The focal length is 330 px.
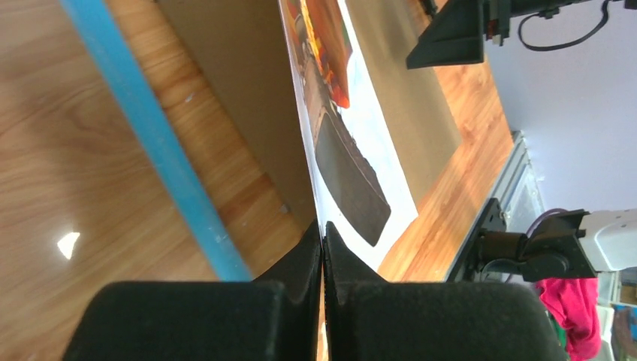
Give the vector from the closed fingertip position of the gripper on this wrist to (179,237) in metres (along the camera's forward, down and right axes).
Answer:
(0.075, 0.019, -0.100)

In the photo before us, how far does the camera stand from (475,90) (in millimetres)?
538

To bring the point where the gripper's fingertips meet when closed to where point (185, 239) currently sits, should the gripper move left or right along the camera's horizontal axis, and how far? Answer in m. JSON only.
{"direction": "left", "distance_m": 0.097}

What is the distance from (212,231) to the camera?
0.240 m

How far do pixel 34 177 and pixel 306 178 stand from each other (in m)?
0.187

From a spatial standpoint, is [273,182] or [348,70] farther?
[348,70]

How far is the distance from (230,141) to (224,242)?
0.078 meters

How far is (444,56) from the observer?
0.329 meters

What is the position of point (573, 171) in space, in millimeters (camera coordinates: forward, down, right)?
(658, -25, 512)

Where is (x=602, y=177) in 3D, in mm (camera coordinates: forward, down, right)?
(630, -12, 548)

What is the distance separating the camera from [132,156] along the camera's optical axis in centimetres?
20.8

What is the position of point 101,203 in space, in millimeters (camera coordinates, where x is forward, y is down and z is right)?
(196, 12, -136)

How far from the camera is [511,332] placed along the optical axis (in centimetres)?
3.1

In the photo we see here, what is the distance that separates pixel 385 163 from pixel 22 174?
301 millimetres

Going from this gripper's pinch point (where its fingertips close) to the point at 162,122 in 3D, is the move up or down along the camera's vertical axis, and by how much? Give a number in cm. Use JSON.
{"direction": "up", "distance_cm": 6.0}

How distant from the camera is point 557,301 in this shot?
679mm

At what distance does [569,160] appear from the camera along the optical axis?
2.134 feet

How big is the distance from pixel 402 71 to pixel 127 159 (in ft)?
1.046

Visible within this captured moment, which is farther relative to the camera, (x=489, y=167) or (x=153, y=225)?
(x=489, y=167)

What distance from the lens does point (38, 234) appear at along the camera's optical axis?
0.580 ft

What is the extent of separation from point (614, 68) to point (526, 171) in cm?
22.7

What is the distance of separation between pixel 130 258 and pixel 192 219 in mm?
45

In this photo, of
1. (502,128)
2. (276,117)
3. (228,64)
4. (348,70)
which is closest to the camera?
(228,64)

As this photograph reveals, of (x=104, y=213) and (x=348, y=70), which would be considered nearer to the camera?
(x=104, y=213)

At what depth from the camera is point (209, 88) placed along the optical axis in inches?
9.60

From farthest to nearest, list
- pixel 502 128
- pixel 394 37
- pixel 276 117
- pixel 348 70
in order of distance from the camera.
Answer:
pixel 502 128
pixel 394 37
pixel 348 70
pixel 276 117

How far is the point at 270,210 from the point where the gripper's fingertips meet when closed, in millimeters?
132
